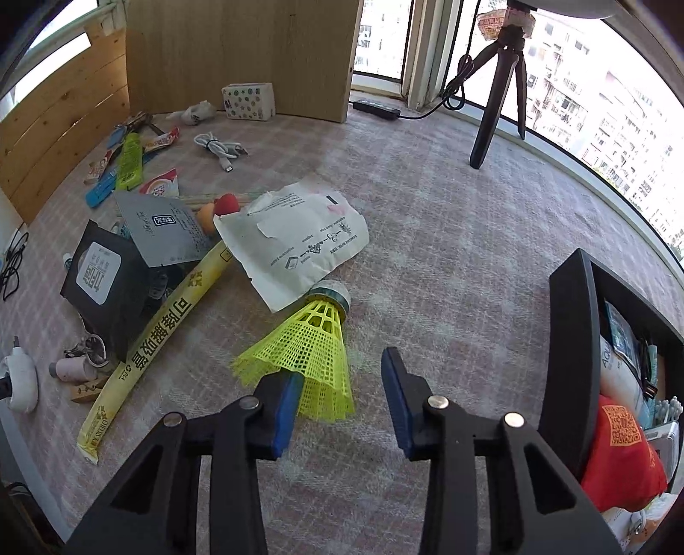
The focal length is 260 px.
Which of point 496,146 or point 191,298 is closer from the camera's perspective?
point 191,298

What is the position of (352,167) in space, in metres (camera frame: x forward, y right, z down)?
(0.239, 0.009, -0.114)

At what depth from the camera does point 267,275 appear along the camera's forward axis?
146 mm

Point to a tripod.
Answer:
[496,86]

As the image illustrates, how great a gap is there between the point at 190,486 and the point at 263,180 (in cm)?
23.9

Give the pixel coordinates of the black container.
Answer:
[569,342]

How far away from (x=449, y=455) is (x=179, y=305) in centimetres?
16.3

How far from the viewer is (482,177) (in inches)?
9.68

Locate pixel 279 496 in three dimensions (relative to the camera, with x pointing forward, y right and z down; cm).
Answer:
(10.9, -3.6, 11.9)

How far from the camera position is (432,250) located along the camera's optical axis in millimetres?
192

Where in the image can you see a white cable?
(220, 150)

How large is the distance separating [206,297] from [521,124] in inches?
17.37

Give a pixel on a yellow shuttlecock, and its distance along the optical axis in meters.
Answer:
(314, 346), 0.108 meters

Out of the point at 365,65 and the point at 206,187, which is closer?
the point at 206,187

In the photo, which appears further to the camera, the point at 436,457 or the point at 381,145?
the point at 381,145

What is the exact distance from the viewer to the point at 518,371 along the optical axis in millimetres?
147

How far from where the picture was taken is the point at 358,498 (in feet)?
0.362

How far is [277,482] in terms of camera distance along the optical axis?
0.113m

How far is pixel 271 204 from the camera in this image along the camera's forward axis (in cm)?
16.0

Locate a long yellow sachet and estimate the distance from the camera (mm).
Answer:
[158,346], 137 mm

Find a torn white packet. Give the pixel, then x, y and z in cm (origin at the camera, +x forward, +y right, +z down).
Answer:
[299, 239], at (15.6, -2.6, -2.7)

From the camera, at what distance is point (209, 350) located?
0.149 metres
